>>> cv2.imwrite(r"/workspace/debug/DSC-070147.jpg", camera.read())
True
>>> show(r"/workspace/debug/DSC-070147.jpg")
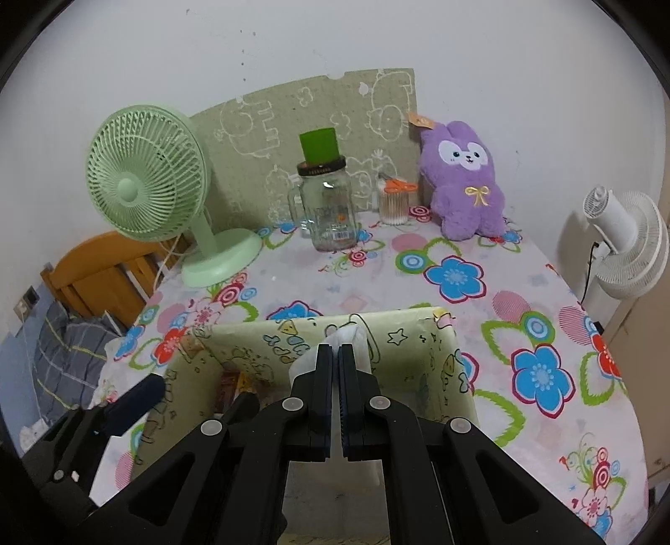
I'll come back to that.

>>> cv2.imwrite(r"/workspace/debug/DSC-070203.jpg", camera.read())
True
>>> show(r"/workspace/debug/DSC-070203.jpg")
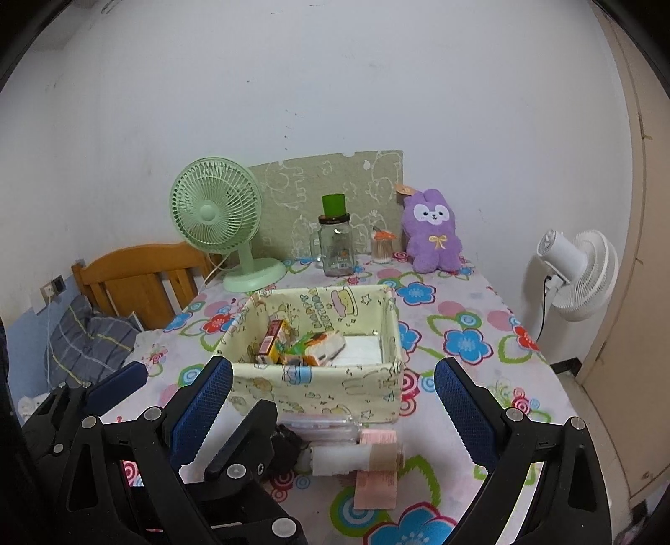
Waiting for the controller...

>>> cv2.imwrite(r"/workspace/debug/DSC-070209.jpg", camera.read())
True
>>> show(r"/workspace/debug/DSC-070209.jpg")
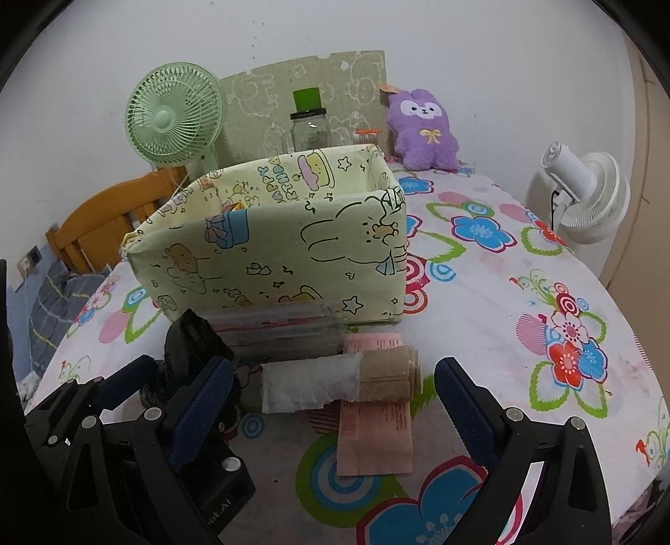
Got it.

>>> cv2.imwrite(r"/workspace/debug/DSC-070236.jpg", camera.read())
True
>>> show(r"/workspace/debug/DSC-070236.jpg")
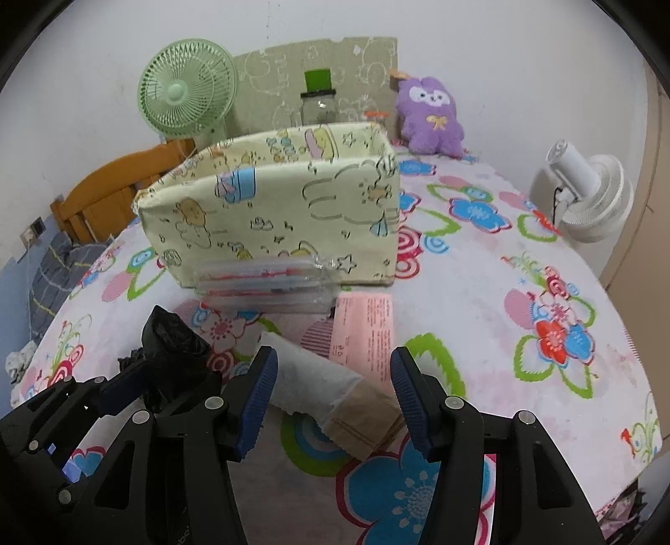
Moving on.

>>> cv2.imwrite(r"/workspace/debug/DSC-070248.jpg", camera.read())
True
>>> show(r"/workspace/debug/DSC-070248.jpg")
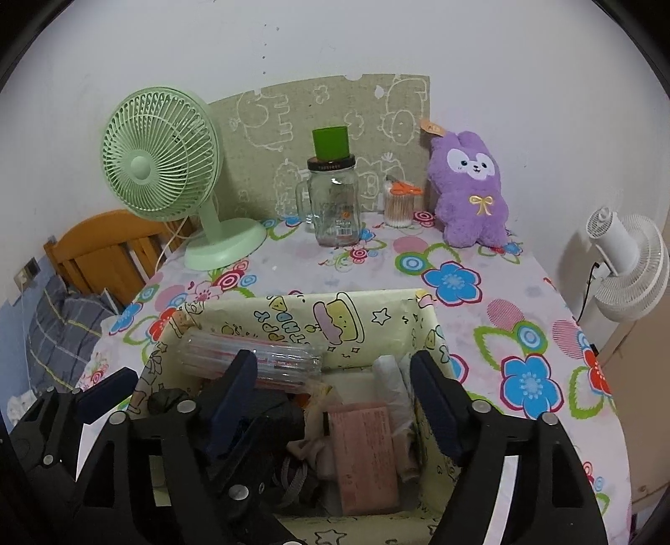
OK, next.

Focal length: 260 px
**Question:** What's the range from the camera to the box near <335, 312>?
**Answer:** The box near <335, 312> sits about 17.7 centimetres away.

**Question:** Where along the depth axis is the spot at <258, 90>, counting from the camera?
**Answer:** About 36.9 centimetres from the camera.

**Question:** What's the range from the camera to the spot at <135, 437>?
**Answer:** The spot at <135, 437> sits about 5.4 centimetres away.

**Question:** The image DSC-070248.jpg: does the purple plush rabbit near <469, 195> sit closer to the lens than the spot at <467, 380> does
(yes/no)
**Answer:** No.

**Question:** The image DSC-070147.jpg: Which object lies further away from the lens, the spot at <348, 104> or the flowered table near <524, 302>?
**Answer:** The spot at <348, 104> is farther.

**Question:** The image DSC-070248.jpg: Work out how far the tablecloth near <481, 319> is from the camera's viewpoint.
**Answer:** That's 26.1 centimetres.

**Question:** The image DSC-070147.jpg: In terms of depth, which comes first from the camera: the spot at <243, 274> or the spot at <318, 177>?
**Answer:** The spot at <318, 177> is closest.

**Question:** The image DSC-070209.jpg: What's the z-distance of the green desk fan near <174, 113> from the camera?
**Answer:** Around 30.5 centimetres.

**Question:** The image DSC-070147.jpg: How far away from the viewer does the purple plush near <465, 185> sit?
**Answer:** 33.8 centimetres or so.

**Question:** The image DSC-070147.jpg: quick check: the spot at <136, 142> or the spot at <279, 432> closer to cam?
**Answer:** It looks like the spot at <279, 432> is nearer.

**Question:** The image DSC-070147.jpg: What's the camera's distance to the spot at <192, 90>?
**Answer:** It's 33.3 centimetres away.

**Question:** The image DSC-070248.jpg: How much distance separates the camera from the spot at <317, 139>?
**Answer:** 32.2 centimetres from the camera.

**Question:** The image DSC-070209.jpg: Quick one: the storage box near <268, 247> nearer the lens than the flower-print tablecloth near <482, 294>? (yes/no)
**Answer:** Yes.

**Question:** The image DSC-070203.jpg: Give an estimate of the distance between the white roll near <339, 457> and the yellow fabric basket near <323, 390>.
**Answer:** Roughly 7.0 centimetres in a straight line.

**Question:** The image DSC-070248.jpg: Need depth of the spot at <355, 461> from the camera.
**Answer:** Close to 13.6 centimetres.

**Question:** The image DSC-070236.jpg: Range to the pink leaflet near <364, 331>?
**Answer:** Roughly 15.5 centimetres from the viewpoint.

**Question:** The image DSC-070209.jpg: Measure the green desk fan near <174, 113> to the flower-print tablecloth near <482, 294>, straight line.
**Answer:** approx 51.2 centimetres

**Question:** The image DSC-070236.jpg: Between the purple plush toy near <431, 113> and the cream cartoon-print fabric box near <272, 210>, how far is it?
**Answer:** That's roughly 45.7 centimetres.

